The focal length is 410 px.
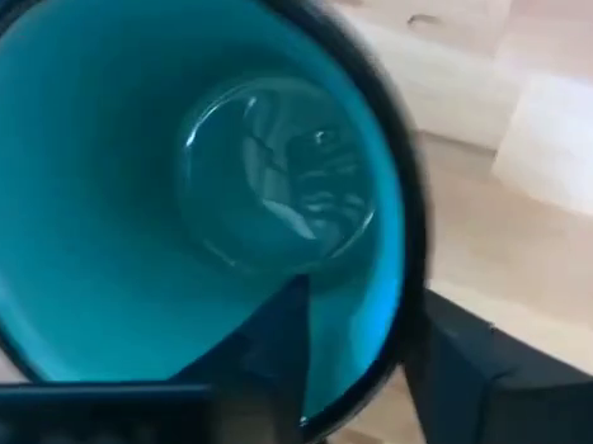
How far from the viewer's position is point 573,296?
0.539ft

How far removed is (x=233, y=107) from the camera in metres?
0.160

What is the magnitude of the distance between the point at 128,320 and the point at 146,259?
0.083 ft

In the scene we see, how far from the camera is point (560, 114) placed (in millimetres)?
151

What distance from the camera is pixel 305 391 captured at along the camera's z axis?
0.096 meters

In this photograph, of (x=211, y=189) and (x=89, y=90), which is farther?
(x=211, y=189)

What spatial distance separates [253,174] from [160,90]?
0.148 feet

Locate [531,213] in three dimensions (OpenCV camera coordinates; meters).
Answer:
(0.095, -0.003, 0.161)

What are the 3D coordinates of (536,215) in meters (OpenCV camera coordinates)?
(0.097, -0.003, 0.161)

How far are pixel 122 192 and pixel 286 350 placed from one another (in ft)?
0.340

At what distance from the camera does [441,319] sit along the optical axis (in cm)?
7.7

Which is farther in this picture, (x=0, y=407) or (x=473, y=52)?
(x=473, y=52)

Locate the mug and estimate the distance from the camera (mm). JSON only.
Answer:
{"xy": [172, 185], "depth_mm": 166}

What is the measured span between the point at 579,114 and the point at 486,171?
39mm

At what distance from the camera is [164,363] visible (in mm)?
124

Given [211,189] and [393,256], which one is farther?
[211,189]

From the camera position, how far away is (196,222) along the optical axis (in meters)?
0.170

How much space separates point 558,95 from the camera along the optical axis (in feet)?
0.490
